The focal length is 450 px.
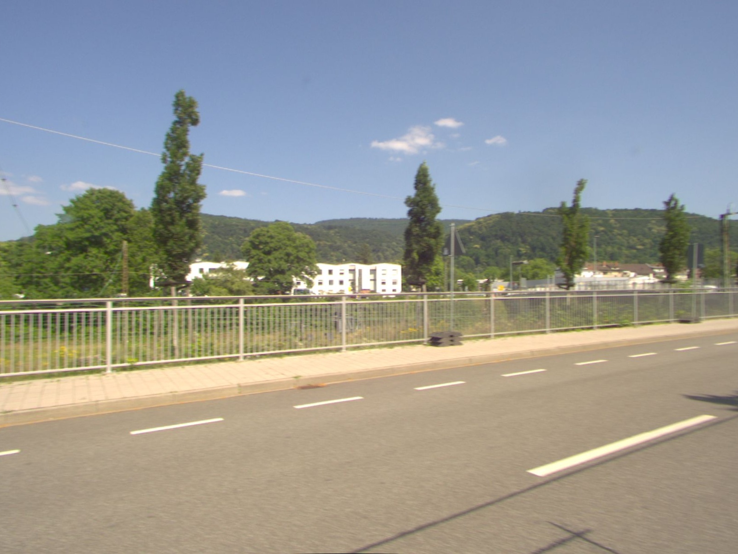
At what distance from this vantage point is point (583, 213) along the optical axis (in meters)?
17.3

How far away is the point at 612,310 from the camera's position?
1635 cm

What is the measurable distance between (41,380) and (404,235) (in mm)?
10059

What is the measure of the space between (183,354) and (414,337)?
5.80 m

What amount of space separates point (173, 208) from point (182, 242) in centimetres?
74

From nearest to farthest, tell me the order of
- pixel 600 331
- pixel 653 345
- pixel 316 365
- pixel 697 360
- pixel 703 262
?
pixel 316 365
pixel 697 360
pixel 653 345
pixel 600 331
pixel 703 262

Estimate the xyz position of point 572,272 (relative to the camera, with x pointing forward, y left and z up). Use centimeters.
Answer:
(1731, -758, 15)

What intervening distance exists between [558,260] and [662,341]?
4.77 m

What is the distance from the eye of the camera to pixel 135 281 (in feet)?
255

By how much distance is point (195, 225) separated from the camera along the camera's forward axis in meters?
10.3

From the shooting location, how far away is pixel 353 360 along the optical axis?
9374mm

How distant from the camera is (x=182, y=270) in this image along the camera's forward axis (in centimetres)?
1009

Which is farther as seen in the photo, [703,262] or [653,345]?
[703,262]

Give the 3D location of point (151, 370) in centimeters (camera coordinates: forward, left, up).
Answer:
(826, 406, -168)

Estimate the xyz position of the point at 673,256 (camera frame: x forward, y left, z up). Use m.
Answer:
(20.94, -13.55, 0.85)

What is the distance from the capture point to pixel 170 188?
32.8 feet

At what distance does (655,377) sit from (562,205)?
1111 centimetres

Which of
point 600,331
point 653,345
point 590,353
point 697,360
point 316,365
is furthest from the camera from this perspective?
point 600,331

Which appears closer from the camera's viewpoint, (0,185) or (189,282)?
(189,282)

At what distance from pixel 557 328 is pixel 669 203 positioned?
37.0 ft

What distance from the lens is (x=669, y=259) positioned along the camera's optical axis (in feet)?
70.1

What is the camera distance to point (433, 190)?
14.1 m

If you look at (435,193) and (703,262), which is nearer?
(435,193)
